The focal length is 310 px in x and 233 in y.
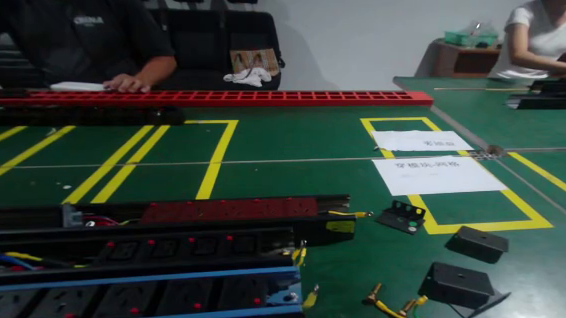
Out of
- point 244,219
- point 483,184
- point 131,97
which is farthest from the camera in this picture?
point 131,97

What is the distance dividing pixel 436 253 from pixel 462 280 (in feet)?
0.210

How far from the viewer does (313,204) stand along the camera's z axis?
402 millimetres

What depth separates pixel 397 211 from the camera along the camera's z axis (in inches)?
17.25

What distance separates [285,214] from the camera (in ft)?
1.278

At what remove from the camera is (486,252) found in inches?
13.49

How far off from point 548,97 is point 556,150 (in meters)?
0.378

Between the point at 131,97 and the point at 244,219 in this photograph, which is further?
the point at 131,97

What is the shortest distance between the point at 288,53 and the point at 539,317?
9.369ft

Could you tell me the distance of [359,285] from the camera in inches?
12.74

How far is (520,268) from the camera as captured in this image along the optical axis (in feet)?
1.062

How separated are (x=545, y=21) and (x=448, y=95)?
2.394ft

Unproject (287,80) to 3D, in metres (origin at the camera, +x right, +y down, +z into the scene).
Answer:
(0.072, -0.889, 2.875)

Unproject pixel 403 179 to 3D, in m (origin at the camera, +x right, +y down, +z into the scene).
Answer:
(0.221, 0.049, 0.536)

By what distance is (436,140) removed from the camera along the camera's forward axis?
68.7 centimetres

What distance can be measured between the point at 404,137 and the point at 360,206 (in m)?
0.335

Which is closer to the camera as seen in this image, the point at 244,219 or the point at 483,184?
the point at 244,219

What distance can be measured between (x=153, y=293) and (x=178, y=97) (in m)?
0.808

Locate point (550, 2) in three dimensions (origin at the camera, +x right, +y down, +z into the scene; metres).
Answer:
(1.102, -0.856, 1.215)

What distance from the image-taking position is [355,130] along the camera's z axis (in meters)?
0.760

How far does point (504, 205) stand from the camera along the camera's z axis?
44.3 centimetres

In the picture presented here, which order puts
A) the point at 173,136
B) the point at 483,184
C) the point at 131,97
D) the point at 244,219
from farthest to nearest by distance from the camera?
the point at 131,97, the point at 173,136, the point at 483,184, the point at 244,219
